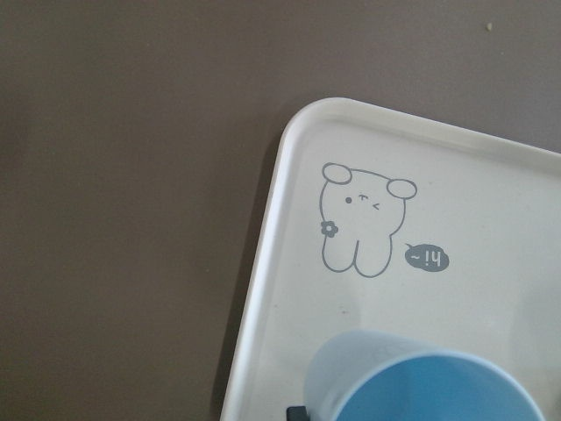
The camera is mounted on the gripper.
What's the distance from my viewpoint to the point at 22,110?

223 mm

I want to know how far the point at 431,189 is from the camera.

251 mm

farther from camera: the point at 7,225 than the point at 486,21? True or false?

false

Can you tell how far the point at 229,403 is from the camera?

224 mm

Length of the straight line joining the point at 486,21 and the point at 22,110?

288 mm

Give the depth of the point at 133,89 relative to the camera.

232 mm

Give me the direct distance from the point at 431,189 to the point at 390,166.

30 mm

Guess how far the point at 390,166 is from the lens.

249 mm

